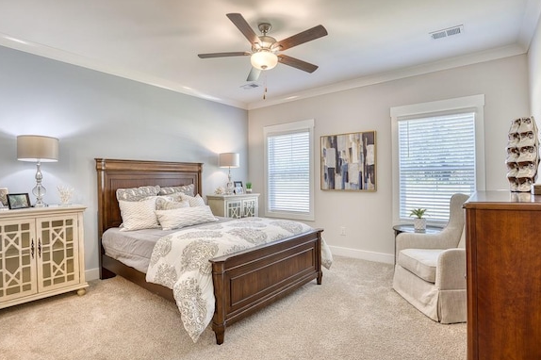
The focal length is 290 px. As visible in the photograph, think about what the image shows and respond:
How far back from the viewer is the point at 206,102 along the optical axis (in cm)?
514

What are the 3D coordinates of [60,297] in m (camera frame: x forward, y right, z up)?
(3.11, -2.29, -1.28)

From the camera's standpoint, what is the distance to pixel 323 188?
16.2 ft

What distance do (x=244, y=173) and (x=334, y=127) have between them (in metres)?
2.02

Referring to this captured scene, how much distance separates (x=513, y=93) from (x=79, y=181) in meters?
5.24

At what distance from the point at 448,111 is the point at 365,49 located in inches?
54.3

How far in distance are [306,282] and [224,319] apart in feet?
4.12

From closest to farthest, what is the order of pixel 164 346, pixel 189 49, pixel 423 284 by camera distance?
pixel 164 346, pixel 423 284, pixel 189 49

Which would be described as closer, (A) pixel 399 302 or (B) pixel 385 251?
(A) pixel 399 302

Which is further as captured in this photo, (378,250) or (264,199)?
(264,199)

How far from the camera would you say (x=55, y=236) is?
3.00 metres

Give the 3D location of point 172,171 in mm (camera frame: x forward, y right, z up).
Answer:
(4514, -1524, 138)

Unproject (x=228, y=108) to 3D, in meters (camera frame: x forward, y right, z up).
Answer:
(5.54, -0.80, 1.34)

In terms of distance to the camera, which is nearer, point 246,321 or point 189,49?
point 246,321

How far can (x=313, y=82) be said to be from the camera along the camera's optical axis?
4.66 metres

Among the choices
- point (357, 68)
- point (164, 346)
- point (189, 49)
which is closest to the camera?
point (164, 346)

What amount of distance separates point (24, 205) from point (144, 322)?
5.84ft

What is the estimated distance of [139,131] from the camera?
4170 millimetres

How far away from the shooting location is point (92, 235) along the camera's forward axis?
366 cm

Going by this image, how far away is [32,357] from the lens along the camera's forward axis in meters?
2.04

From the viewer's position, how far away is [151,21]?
2.73 metres

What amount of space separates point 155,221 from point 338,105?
10.8ft

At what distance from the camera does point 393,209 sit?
4258mm
